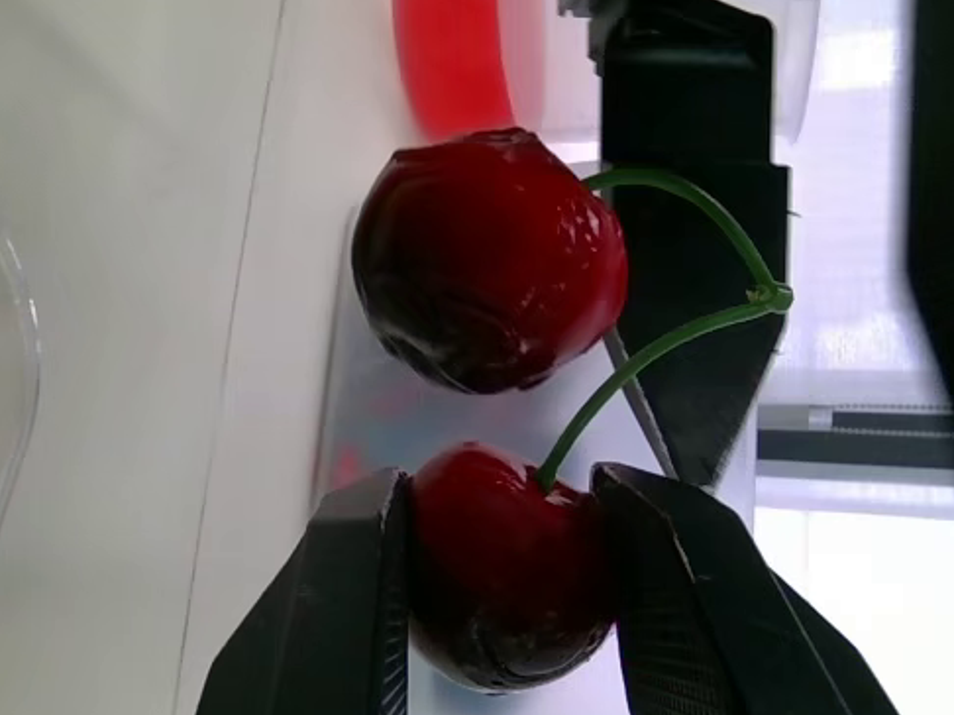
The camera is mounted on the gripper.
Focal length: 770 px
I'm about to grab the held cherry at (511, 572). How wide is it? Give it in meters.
I'd say 0.02 meters.
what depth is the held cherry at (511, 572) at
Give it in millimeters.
Close to 87 millimeters.
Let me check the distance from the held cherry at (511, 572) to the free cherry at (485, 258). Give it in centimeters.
About 4 centimeters, straight-line.
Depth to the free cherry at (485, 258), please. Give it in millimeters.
88 millimeters, roughly.
